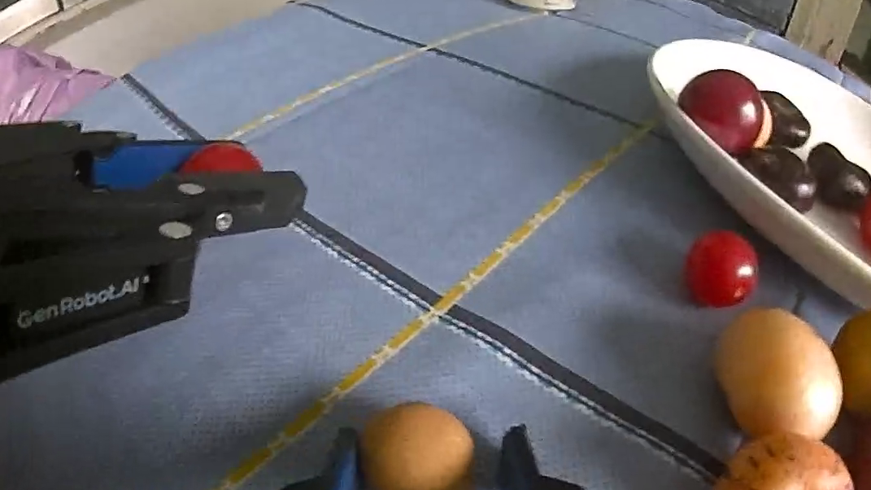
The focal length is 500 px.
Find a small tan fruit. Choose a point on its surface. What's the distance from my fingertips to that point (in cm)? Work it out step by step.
Where the fingertips would meet: pixel (434, 457), depth ≈ 12.9 cm
Small tan fruit: pixel (417, 463), depth ≈ 10.3 cm
Forward = object depth − fingertip depth = 10.3 − 12.9 = -2.6 cm
Right of the fingertips ≈ -0.4 cm
Down from the fingertips ≈ -0.6 cm
Straight-line distance = √(forward² + right² + down²) = √((-2.6)² + (-0.4)² + (-0.6)²) = 2.7 cm
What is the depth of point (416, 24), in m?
0.33
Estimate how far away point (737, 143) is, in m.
0.17
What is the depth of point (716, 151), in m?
0.16
